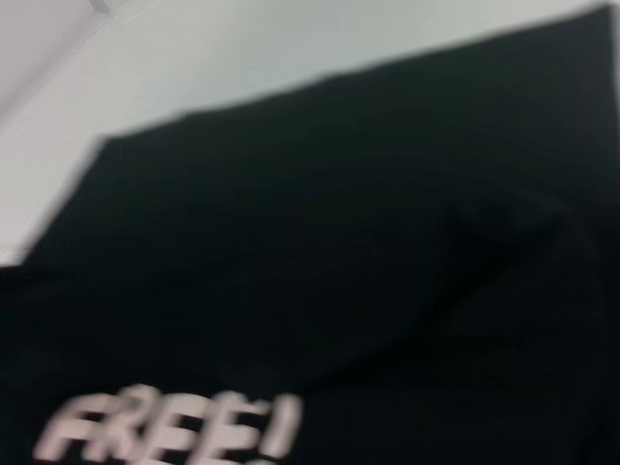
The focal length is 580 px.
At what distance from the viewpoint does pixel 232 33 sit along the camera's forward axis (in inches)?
27.65

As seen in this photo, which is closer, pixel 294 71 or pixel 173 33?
pixel 294 71

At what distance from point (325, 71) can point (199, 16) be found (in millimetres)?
319

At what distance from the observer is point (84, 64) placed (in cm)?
84.3

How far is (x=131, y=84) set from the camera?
28.38 inches

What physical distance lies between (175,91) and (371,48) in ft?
0.773

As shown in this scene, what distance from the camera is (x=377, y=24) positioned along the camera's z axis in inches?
22.57

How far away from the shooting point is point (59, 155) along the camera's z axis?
665 mm

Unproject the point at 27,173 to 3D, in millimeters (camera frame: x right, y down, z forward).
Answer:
(-323, -68, 665)

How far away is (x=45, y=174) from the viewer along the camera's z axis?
0.644m

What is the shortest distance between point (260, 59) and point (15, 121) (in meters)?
0.391

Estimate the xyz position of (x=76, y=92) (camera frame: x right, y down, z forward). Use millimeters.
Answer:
(-316, -187, 781)

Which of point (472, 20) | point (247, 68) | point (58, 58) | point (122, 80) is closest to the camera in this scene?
point (472, 20)

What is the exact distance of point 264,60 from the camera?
0.621 m

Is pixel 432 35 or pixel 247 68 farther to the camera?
pixel 247 68

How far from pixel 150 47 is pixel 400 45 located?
1.295 ft

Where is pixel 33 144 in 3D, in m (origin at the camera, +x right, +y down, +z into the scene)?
(-0.341, -0.108, 0.716)

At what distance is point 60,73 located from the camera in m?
0.859

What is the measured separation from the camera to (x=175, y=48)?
0.743 m

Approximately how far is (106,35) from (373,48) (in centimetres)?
52.5

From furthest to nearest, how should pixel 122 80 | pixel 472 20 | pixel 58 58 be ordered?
pixel 58 58 > pixel 122 80 > pixel 472 20

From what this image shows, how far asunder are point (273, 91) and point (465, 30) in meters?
0.182

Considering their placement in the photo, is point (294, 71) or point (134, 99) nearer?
point (294, 71)
